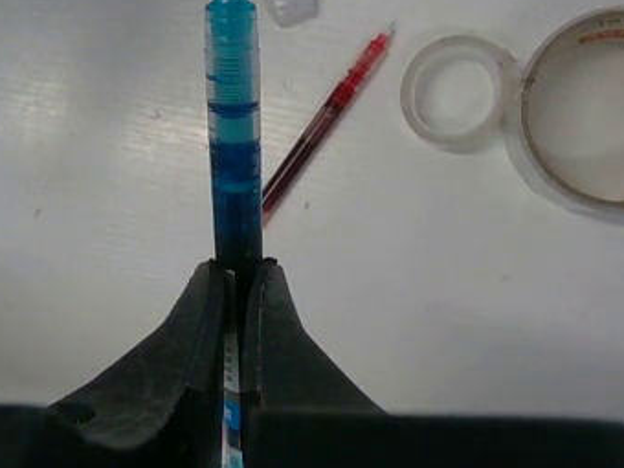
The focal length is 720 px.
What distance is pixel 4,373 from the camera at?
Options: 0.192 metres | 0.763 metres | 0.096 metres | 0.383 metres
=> 0.383 metres
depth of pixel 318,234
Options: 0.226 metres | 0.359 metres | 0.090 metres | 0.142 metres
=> 0.359 metres
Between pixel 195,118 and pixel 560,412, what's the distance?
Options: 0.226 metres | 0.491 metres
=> 0.226 metres
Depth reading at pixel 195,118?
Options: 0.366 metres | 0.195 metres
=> 0.366 metres
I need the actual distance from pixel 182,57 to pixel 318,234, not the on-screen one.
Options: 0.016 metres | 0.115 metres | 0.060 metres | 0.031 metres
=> 0.115 metres
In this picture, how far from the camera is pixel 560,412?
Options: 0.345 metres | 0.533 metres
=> 0.345 metres
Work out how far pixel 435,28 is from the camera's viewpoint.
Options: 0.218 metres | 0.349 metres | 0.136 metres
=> 0.349 metres
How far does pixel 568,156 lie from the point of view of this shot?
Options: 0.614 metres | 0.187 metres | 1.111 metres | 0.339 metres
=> 0.339 metres
